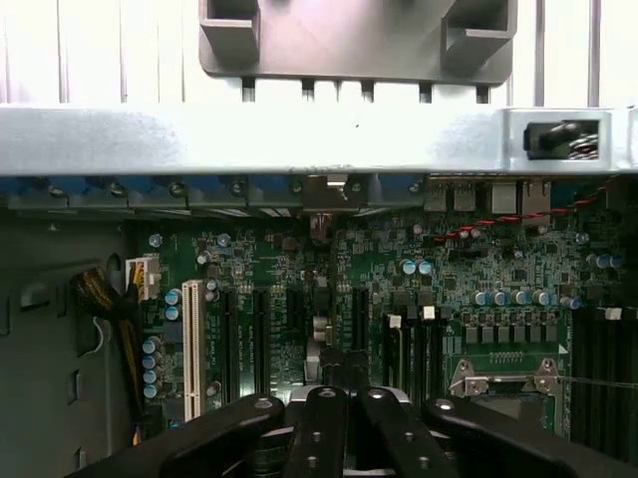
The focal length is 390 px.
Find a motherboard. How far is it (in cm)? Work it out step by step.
Location: (453, 303)
Opposite edges: (142, 316), (576, 319)
Span in the image = sqrt((576 - 142)^2 + (319 - 316)^2) = 434 px
Physical span ≈ 27.6 cm
Distance = focal length * physical span / span in the image = 390 * 27.6 / 434 = 24.8 cm
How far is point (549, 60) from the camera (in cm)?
26.8
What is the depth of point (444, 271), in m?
0.248
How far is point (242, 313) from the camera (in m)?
0.243
